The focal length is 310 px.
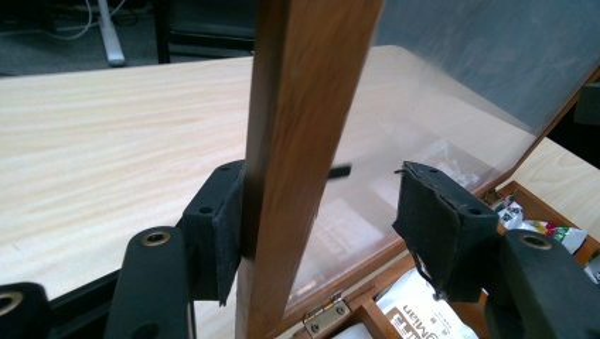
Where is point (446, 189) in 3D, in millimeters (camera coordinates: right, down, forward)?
(36, 5, 76)

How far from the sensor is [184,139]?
0.29m

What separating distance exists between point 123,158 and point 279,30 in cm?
25.6

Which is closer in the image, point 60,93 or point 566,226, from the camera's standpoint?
point 566,226

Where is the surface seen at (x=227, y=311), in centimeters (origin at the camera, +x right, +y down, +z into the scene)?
(-4.5, 8.7, 18.7)

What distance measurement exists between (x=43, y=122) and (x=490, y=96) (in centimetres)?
33.3

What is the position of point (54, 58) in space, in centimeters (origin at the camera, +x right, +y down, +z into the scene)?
(-109.4, -49.7, 135.8)

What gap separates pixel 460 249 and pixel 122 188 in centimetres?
24.0

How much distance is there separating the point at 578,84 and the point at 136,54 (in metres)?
1.75

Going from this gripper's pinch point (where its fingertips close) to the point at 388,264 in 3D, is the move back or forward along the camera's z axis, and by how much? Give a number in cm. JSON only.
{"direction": "forward", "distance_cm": 6.4}

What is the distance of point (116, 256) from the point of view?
0.645 feet

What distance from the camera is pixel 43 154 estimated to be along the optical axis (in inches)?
9.49

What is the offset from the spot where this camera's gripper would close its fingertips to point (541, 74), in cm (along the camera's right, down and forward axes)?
(11.6, -5.7, 4.5)

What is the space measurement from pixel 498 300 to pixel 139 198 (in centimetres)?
23.4

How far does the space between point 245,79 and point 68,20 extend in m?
1.81

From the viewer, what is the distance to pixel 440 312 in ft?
0.58

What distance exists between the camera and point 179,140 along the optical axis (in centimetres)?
28.5

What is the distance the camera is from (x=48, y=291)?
17.5cm

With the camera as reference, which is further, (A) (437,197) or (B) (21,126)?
(B) (21,126)

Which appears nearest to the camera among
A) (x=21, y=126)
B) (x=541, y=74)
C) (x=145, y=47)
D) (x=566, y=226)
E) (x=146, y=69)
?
(x=541, y=74)

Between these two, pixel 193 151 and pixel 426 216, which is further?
pixel 193 151

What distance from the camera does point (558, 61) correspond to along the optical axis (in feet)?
0.53

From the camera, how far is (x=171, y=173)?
10.08 inches

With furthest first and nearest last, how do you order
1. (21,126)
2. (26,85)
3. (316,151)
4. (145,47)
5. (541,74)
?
(145,47) > (26,85) > (21,126) > (541,74) > (316,151)

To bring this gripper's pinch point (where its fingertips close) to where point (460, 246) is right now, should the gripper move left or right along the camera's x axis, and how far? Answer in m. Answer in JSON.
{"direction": "right", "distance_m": 0.025}

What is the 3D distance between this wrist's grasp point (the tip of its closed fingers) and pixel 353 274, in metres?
0.07

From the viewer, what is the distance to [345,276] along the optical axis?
15.7 centimetres
